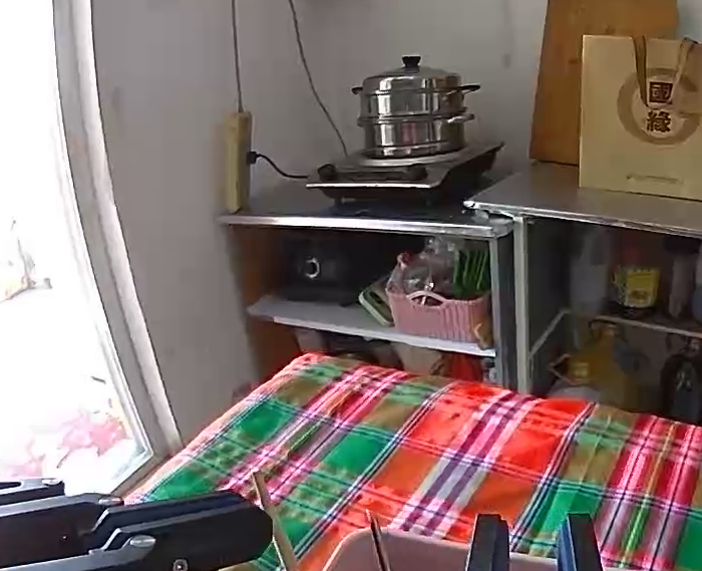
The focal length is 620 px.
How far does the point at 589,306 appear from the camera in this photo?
1391 mm

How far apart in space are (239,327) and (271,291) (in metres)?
0.136

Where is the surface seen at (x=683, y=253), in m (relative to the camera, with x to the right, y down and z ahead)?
(0.736, -0.090, 1.246)

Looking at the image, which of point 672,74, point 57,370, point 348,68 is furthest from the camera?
point 57,370

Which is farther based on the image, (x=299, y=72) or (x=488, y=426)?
(x=299, y=72)

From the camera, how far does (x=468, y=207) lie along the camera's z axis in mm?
1142

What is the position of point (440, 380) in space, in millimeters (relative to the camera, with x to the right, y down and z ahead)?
(89, 95, 609)

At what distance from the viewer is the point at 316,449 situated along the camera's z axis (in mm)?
532

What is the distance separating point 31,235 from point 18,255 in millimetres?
282

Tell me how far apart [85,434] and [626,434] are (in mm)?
1901

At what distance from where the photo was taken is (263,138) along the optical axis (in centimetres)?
156.1

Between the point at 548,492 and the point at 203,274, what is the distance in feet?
3.925

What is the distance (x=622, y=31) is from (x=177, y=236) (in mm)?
1115

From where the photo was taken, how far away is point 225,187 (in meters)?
1.493

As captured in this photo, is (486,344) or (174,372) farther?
(174,372)

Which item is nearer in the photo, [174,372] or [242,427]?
[242,427]

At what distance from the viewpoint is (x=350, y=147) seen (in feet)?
5.931

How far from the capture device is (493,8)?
4.728 ft

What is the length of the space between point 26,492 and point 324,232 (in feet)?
4.503

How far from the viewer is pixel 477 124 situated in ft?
5.132

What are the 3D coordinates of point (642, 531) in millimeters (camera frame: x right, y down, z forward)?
(196, 169, 366)

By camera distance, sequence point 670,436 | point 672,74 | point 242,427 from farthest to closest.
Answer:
point 672,74, point 242,427, point 670,436

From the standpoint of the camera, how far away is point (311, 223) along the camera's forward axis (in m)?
1.341
